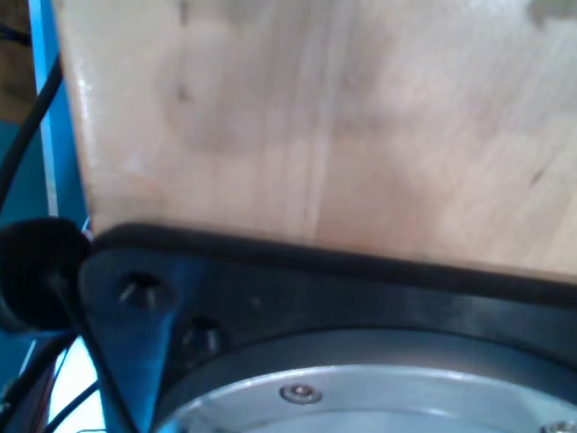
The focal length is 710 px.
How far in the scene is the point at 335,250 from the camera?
0.447ft

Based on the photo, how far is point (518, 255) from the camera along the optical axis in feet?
0.435

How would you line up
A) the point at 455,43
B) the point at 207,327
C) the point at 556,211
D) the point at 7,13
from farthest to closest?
the point at 7,13, the point at 207,327, the point at 556,211, the point at 455,43

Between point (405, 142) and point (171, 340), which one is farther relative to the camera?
point (171, 340)

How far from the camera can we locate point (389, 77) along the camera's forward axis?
0.107 metres

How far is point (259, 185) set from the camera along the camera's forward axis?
0.126 m

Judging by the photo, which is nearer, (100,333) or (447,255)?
(447,255)

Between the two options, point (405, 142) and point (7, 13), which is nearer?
point (405, 142)

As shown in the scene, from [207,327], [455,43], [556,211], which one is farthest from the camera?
[207,327]

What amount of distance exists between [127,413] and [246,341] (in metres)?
0.031

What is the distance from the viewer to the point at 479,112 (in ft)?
0.362

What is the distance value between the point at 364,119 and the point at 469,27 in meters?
0.022

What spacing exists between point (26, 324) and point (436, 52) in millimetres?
100

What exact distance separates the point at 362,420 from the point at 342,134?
2.32 inches

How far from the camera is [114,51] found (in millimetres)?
109

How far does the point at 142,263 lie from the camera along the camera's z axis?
0.137 meters

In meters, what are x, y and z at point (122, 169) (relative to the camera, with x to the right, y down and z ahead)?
(-0.030, -0.008, 0.127)

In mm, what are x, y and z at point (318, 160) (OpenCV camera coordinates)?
(5, -10, 120)

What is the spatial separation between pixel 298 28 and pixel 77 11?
3.3 centimetres

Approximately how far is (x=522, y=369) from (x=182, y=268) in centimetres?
6.8

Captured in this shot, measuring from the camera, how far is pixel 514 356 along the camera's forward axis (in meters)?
0.136

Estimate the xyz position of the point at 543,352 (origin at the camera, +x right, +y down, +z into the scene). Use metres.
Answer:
(0.052, 0.027, 0.144)

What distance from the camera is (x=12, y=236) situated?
0.492 ft
